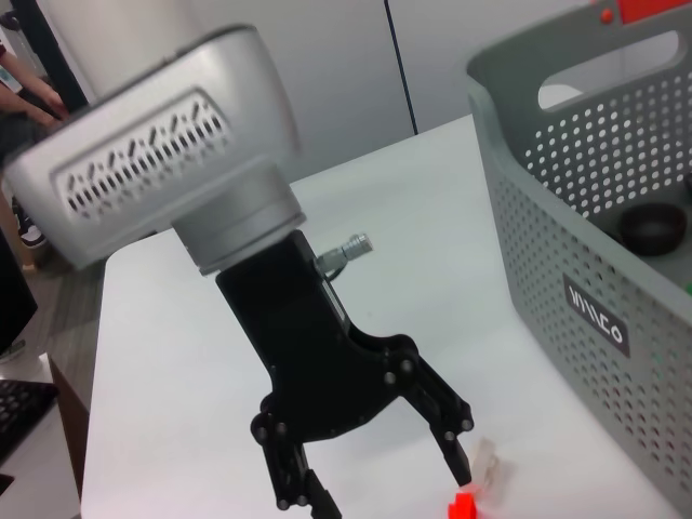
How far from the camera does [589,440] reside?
1.300 feet

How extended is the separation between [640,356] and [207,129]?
217mm

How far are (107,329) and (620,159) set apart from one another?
48.8cm

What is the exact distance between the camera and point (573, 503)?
367 millimetres

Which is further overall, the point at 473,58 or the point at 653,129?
the point at 653,129

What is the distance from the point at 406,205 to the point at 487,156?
0.891ft

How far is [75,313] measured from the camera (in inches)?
82.31

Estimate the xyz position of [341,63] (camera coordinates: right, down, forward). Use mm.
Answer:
(-14, -261, 856)

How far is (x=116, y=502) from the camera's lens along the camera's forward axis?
0.465m

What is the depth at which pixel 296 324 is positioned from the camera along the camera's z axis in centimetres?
28.3

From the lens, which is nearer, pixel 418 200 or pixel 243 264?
pixel 243 264

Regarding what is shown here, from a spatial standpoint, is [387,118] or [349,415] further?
[387,118]

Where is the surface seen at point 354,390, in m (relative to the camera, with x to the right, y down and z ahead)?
(0.001, 0.057, 0.292)

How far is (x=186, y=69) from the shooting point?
8.51 inches

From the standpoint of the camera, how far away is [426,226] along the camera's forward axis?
0.634 m

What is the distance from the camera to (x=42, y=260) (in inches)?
96.67

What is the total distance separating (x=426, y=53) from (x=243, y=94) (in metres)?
0.699

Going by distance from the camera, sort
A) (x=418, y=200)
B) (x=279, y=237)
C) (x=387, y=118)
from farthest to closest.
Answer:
(x=387, y=118), (x=418, y=200), (x=279, y=237)

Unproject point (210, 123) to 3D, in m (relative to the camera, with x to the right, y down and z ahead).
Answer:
(-0.047, -0.047, 0.220)

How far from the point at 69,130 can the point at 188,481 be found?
0.311 metres

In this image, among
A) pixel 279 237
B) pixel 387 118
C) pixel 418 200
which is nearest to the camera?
pixel 279 237

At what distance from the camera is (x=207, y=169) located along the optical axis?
22.4 cm

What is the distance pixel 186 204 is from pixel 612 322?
0.209m
